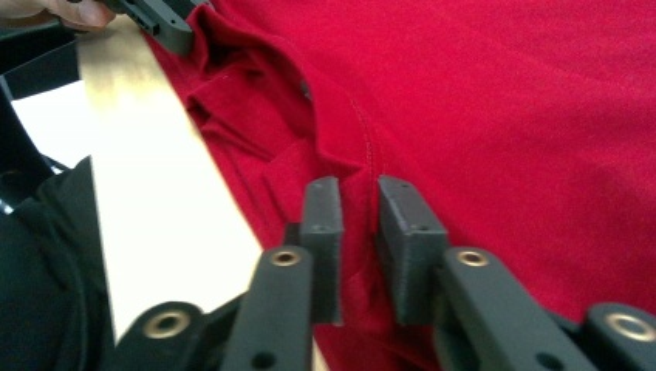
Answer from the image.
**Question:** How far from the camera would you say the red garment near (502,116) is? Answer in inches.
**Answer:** About 6.2in

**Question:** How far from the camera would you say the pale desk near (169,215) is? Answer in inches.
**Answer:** About 6.3in

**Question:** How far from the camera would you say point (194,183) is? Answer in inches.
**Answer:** About 6.7in

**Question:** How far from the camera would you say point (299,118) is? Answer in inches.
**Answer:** About 6.8in

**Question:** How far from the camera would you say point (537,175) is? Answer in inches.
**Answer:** About 5.2in

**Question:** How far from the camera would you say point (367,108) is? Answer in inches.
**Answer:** About 6.9in

